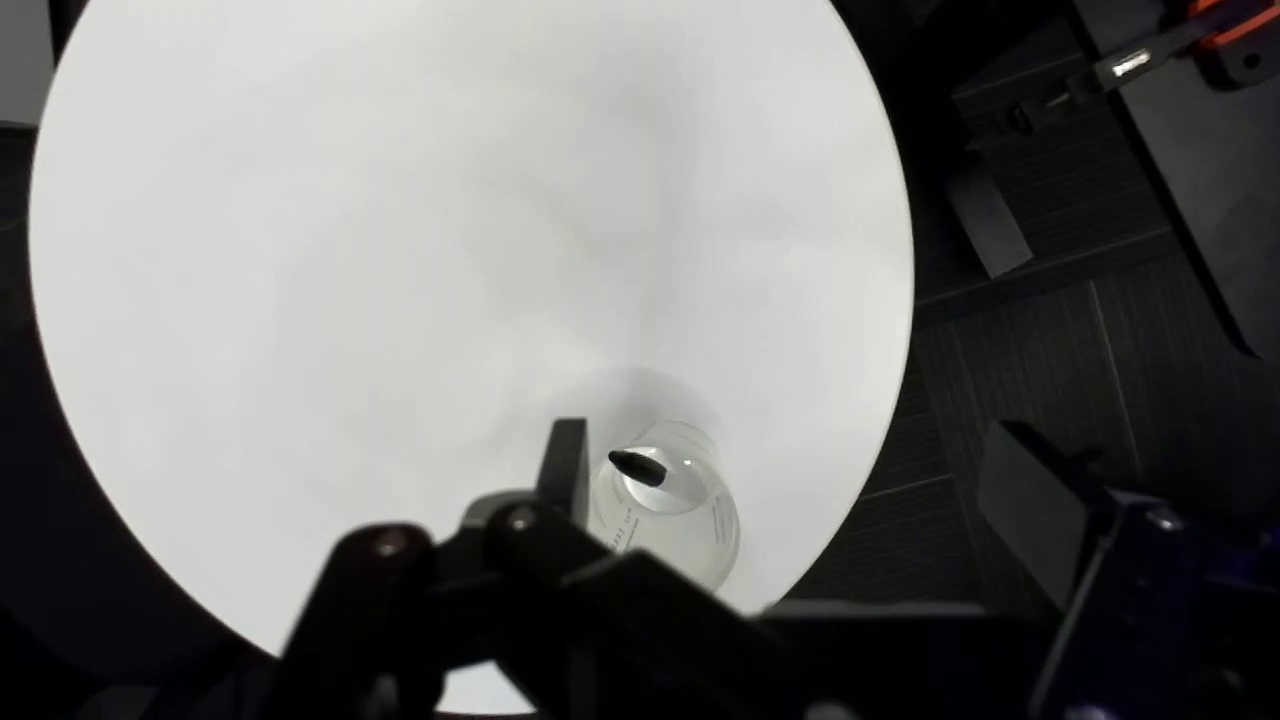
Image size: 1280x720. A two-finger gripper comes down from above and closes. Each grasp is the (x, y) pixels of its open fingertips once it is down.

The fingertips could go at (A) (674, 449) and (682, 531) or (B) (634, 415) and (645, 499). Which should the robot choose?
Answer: B

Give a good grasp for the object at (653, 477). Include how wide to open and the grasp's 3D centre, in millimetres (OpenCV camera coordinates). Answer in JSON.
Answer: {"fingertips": [[640, 491], [646, 426]], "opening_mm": 37, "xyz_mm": [-1, 52, 396]}

